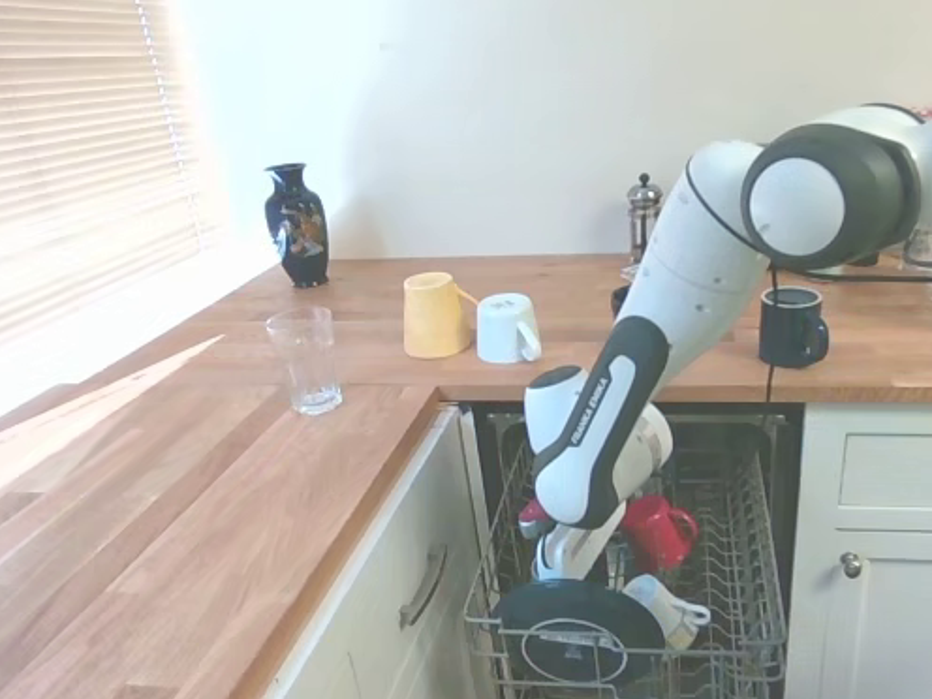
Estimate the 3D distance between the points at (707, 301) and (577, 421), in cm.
17.5
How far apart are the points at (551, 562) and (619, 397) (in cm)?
26.6
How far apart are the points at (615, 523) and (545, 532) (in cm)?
16.5
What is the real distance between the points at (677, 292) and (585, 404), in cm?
14.4
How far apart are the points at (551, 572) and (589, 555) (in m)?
0.076
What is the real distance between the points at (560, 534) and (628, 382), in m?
0.274
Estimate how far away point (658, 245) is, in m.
0.699
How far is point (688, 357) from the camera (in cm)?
70.1
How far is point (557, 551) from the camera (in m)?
0.864
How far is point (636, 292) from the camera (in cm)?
70.7
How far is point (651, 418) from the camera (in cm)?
83.5
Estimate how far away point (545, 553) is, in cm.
86.3
